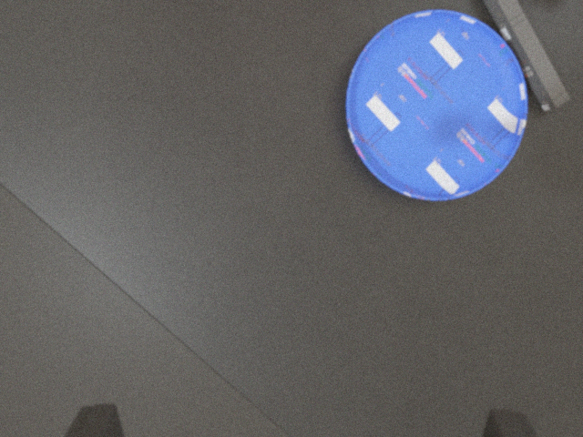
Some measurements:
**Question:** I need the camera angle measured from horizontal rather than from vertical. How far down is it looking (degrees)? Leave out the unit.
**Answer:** 83

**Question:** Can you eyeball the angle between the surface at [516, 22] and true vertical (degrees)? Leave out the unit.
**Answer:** 90

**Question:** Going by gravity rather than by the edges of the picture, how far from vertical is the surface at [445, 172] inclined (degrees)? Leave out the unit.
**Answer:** 90

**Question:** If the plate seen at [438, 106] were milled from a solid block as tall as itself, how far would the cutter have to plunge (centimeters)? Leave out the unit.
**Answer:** 1.2

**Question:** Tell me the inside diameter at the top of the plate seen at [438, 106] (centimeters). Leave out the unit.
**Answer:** 15.4

